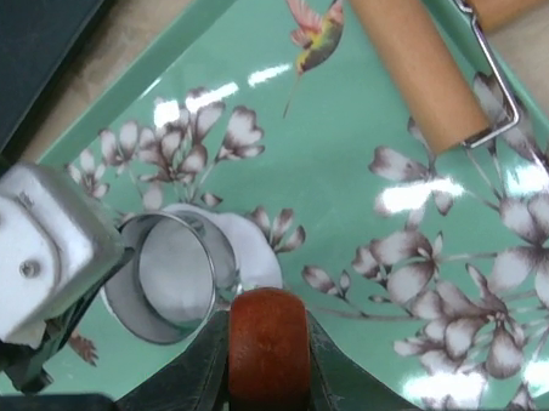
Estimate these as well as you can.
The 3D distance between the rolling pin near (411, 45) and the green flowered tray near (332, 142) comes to 7cm.
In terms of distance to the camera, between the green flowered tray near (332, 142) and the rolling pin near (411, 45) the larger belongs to the green flowered tray.
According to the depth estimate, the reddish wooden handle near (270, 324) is 11cm from the camera.
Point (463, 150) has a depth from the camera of 29cm.
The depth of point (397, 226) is 30cm.
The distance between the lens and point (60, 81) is 39cm.
